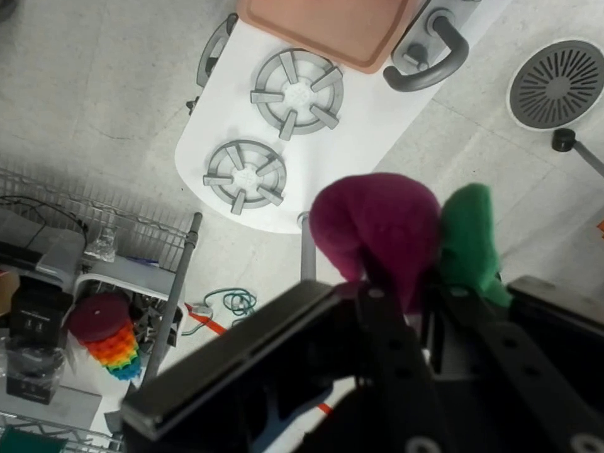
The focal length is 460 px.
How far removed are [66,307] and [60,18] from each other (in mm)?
697

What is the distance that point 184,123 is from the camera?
123.5 cm

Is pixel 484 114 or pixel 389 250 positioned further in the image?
pixel 484 114

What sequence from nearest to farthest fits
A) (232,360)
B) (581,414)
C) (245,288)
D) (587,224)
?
(581,414)
(232,360)
(587,224)
(245,288)

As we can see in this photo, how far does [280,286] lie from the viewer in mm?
1628

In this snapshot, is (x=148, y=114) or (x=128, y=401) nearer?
(x=128, y=401)

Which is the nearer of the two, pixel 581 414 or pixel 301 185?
pixel 581 414

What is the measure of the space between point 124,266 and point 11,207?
0.36m

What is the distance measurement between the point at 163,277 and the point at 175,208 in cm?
21.4

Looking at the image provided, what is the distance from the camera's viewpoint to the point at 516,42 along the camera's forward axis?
1.06 meters

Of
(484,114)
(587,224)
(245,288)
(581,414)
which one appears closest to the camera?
(581,414)

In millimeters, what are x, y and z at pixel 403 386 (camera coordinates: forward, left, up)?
(84, -19, -29)

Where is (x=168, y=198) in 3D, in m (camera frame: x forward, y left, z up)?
(1.384, 0.398, 0.084)

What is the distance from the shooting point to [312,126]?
0.72 metres

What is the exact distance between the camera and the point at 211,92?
0.70 meters

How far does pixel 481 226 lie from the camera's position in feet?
0.42

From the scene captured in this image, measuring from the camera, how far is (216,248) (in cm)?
152.0

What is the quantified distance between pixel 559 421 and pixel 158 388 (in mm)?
72

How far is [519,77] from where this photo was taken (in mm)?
1095

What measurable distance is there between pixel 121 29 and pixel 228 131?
56.9 cm

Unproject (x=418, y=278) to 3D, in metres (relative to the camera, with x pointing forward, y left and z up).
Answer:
(0.143, -0.036, -0.016)

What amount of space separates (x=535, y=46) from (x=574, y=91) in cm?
15.9

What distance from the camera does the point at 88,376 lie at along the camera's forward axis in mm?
2007
